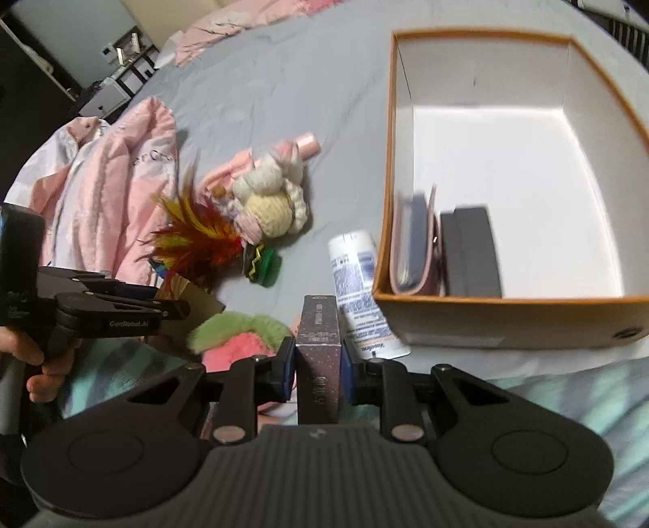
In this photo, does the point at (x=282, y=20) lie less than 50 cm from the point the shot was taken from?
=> No
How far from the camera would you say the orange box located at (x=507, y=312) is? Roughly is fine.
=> Approximately 13 cm
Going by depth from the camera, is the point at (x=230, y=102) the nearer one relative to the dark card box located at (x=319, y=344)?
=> No
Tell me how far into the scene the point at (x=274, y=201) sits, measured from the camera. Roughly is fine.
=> Approximately 28 cm
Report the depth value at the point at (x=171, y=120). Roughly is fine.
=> Approximately 46 cm
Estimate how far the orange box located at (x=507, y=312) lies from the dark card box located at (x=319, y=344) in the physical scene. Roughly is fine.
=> Approximately 9 cm
